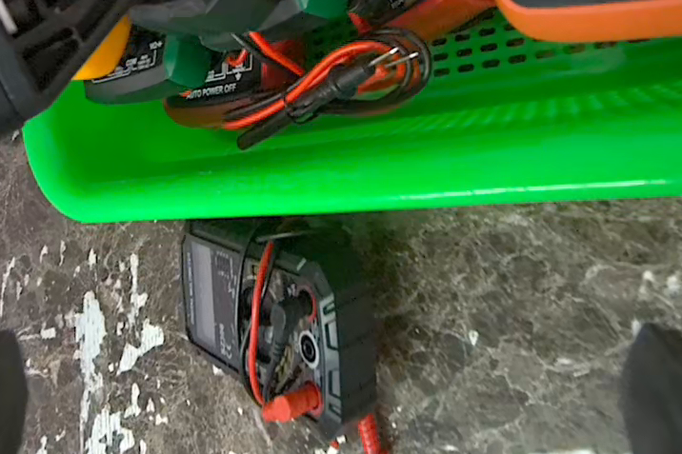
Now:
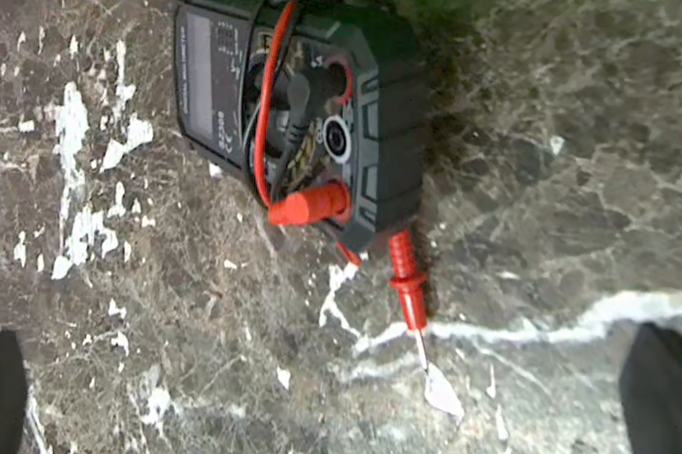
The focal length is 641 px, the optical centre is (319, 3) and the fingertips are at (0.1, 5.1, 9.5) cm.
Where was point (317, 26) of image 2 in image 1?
[290, 261]
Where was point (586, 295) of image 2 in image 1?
out of view
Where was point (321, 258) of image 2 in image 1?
[308, 444]
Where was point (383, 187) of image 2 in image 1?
[344, 386]
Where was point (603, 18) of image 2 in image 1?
[494, 238]
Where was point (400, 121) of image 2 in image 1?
[354, 332]
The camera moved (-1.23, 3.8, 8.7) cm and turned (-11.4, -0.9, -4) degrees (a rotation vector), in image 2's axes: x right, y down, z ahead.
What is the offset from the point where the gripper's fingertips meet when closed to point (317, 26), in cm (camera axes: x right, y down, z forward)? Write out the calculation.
Match in image 1: (290, 261)
Lens distortion: small, but non-square pixels can throw off triangulation
Depth ≈ 19.3 cm
Right of the camera = (x − centre x) × depth ÷ focal length = (317 − 319) × 19.3 ÷ 641 = -0.1 cm
Down from the camera = (y − centre y) × depth ÷ focal length = (26 − 3) × 19.3 ÷ 641 = 0.7 cm
From the fingertips = (right, down, depth) − fingertips = (-0.1, 0.7, 19.3) − (0.1, 5.1, 9.5) = (-0.2, -4.4, 9.8) cm
Between the fingers? no
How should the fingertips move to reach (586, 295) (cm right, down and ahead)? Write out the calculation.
Match in image 1: out of view, so can't triangulate
Depth ≈ 18.9 cm
Right of the camera ≈ 7.9 cm
Down from the camera ≈ 8.0 cm
From the fingertips = (right, down, depth) − fingertips = (7.9, 8.0, 18.9) − (0.1, 5.1, 9.5) = (7.8, 2.9, 9.4) cm
Between the fingers? no
